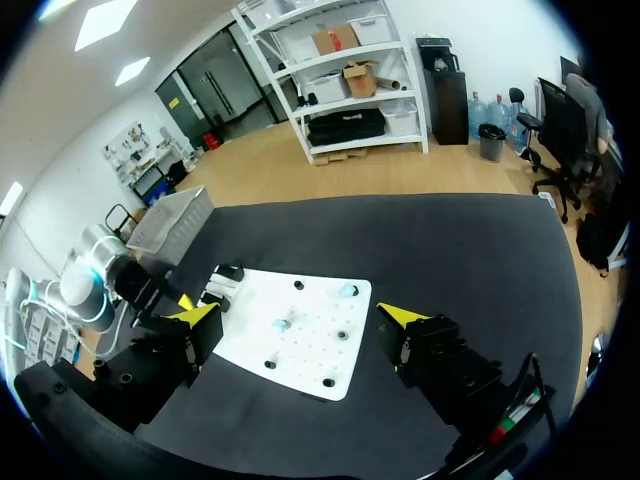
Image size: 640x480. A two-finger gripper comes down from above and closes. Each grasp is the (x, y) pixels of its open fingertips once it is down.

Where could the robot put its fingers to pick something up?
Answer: [[225, 284], [232, 264]]

